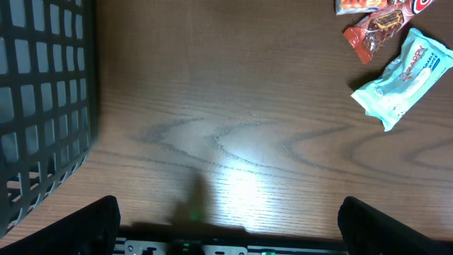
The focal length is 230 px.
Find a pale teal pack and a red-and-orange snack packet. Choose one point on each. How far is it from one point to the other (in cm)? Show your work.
Pale teal pack: pixel (387, 95), depth: about 29.1 cm
Red-and-orange snack packet: pixel (367, 35), depth: about 29.5 cm
Offset across the image: about 8.2 cm
Depth offset = 29.5 - 29.1 = 0.4 cm
Total distance = sqrt(offset across the image^2 + depth offset^2) = sqrt(8.2^2 + 0.4^2) = 8.2 cm
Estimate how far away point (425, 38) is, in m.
0.279
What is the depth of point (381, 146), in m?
0.348
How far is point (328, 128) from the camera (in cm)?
34.3
